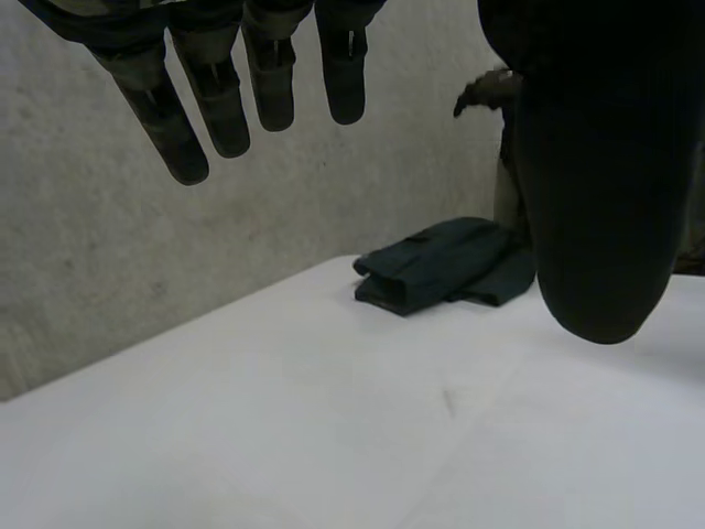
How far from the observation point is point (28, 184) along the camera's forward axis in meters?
0.563

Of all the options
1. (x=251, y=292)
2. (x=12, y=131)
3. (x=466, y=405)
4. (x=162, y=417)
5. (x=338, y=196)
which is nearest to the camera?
(x=466, y=405)

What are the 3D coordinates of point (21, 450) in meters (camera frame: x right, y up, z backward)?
(-0.346, -0.190, -0.447)

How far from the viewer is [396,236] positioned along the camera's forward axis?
1.210m

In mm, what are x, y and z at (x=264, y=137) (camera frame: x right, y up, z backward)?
(-173, 256, -845)

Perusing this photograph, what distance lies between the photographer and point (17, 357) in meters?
0.569

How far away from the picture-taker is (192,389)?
1.679ft

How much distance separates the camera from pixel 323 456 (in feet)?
1.198

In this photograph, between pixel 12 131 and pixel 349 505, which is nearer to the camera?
pixel 349 505

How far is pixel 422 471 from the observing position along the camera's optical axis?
332 mm

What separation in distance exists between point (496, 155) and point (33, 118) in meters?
1.507

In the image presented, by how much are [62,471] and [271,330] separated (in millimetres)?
306

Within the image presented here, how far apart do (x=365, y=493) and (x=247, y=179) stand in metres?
0.640

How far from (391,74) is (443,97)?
274mm

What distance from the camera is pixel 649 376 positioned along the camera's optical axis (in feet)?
1.317

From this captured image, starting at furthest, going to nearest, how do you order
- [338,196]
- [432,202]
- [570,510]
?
[432,202] > [338,196] > [570,510]

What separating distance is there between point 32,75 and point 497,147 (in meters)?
1.511

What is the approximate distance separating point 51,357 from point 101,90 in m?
0.387

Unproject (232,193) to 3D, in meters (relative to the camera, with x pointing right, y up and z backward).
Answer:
(-0.224, 0.139, -0.801)

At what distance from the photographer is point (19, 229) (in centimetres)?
56.0

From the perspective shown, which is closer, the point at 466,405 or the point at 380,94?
the point at 466,405

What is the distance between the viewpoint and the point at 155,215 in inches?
27.38

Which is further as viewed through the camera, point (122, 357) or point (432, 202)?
point (432, 202)
